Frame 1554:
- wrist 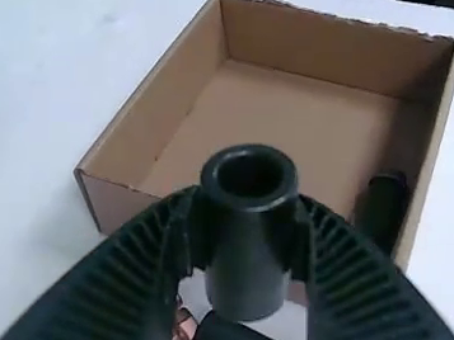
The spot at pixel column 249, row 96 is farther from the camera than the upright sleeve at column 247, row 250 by 232 mm.
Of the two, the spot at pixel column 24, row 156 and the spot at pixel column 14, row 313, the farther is the spot at pixel column 24, row 156.
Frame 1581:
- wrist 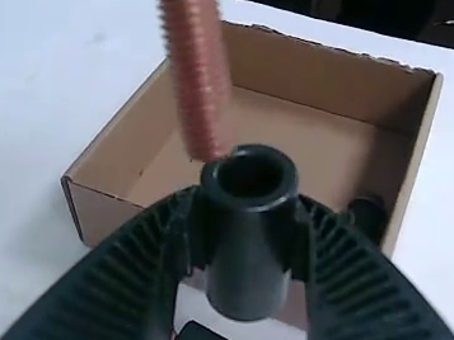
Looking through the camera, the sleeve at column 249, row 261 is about 127 mm away.
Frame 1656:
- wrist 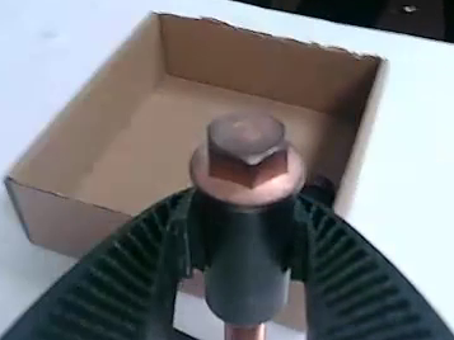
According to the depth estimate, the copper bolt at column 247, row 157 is 109 mm from the camera.
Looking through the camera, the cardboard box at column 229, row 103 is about 373 mm away.
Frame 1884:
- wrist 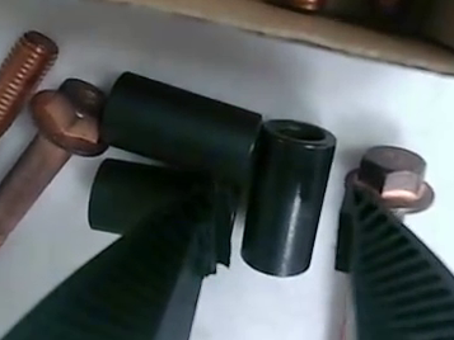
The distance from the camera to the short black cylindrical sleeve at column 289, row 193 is 125 mm.
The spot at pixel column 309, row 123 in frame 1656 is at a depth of 359 mm.
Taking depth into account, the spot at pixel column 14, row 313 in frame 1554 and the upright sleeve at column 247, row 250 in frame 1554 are 187 mm apart.
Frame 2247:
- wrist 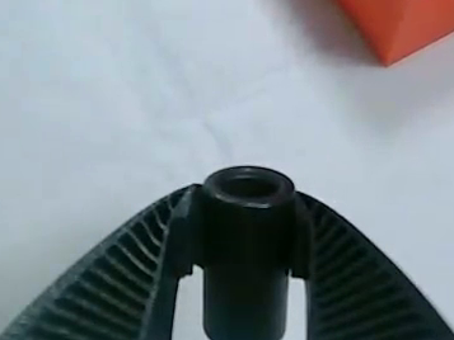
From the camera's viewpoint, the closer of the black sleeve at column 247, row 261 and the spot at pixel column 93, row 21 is the black sleeve at column 247, row 261.
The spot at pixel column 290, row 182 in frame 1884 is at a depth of 124 mm.
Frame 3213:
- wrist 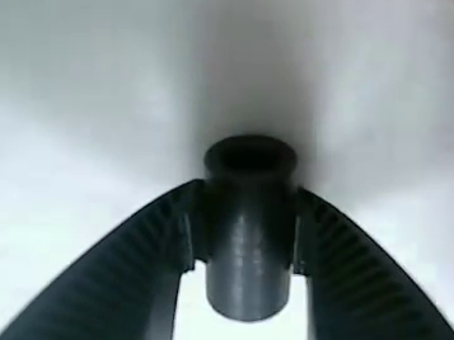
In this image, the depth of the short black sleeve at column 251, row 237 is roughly 121 mm.
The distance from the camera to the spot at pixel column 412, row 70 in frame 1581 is 324 mm.
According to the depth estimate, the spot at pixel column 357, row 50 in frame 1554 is 335 mm from the camera.
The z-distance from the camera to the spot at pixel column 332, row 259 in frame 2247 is 109 mm.
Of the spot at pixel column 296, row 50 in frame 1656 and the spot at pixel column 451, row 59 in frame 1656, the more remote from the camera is the spot at pixel column 451, row 59 in frame 1656.
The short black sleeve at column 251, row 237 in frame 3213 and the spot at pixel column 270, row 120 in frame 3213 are 25 mm apart.
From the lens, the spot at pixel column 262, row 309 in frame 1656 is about 140 mm away.
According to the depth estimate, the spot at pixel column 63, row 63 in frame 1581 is 418 mm from the camera.
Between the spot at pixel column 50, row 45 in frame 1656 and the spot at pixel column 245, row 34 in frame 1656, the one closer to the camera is the spot at pixel column 245, row 34 in frame 1656.
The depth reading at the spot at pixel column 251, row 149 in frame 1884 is 126 mm.
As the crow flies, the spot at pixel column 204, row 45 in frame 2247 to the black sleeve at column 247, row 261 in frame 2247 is 125 mm.
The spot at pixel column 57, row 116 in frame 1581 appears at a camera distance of 377 mm.
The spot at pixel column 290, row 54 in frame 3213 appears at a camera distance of 111 mm.
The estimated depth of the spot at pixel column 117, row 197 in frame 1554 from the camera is 268 mm.
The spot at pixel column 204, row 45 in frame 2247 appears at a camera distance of 229 mm.
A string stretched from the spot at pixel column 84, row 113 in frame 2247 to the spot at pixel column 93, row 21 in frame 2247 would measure 41 mm.
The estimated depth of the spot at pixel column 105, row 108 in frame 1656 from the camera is 334 mm.
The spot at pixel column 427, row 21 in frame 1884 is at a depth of 122 mm.
